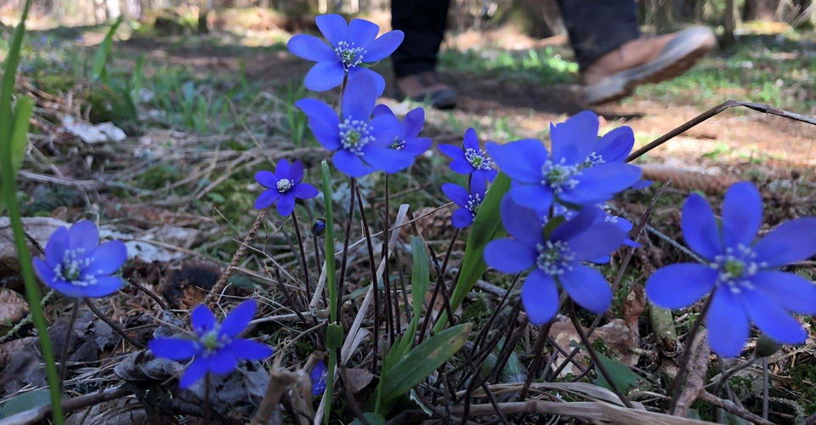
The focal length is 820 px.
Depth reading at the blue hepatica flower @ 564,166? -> 15.8 centimetres
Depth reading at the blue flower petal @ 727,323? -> 14.5 centimetres
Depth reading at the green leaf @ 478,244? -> 18.0 centimetres
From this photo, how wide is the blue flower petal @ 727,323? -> 0.8 centimetres
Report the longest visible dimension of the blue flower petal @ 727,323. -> 1.3 centimetres
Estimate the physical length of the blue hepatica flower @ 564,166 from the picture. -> 2.6 centimetres
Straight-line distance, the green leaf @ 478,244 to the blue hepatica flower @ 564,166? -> 3.1 centimetres
